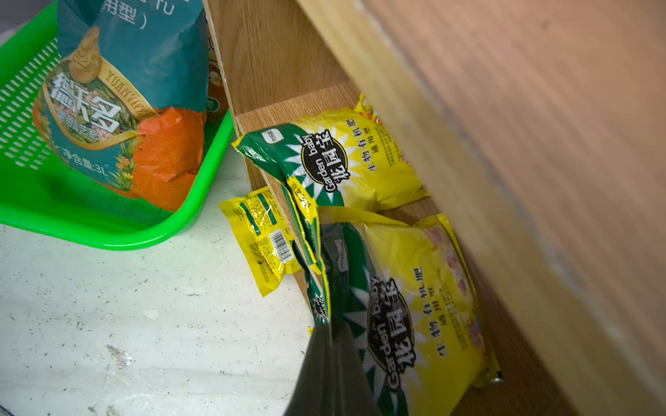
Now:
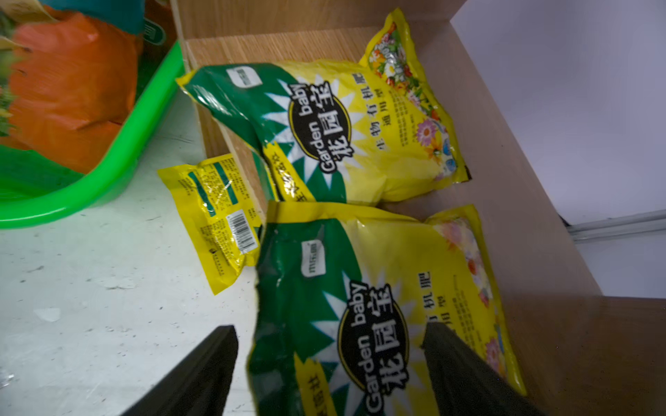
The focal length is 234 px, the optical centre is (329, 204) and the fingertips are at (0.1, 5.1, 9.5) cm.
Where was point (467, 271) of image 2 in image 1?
[447, 266]
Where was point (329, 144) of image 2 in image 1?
[331, 172]
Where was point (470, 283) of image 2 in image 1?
[451, 276]
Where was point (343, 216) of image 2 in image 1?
[354, 220]
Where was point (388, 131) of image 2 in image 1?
[377, 156]
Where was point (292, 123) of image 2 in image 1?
[304, 161]
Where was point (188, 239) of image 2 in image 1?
[242, 254]
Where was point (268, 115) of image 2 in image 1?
[288, 159]
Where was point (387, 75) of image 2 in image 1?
[375, 115]
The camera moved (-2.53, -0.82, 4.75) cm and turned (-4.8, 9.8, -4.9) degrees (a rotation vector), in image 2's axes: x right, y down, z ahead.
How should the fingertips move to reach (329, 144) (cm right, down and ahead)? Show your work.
Same point in image 1: (331, 172)
Lens distortion: small
With the camera's turn undone = (331, 172) rotated by (4.8, -9.8, 4.9) degrees = (294, 150)
Shift in x = 294 − 329 = -35 px
Pixels from centre = 294 − 329 = -35 px
Depth = (focal length × move right − pixels from centre × move ahead) / shift = (234 × (-2.53) − (-35) × 4.75) / (-35) = (-592.02 − (-166.25)) / (-35) = -425.77 / (-35) = 12.2 cm
Right of the camera ≈ 0.0 cm
Down from the camera ≈ -2.9 cm
Offset = (right, down, depth) − fingertips = (0.0, -2.9, 12.2) − (0.1, 5.1, 9.5) = (-0.1, -8.0, 2.7) cm
Would the fingertips close on that exact spot? no
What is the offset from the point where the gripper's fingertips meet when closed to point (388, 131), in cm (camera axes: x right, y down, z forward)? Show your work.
Same point in image 1: (377, 156)
Lens distortion: small
With the camera's turn undone = (377, 156) rotated by (4.8, -9.8, 4.9) degrees = (342, 139)
Shift in x = 342 − 388 = -46 px
Pixels from centre = 342 − 329 = 13 px
Depth = (focal length × move right − pixels from centre × move ahead) / shift = (234 × (-2.53) − 13 × 4.75) / (-46) = (-592.02 − 61.75) / (-46) = -653.77 / (-46) = 14.2 cm
Right of the camera ≈ 3.6 cm
Down from the camera ≈ -4.1 cm
Offset = (right, down, depth) − fingertips = (3.6, -4.1, 14.2) − (0.1, 5.1, 9.5) = (3.5, -9.2, 4.7) cm
Would the fingertips close on that exact spot? no
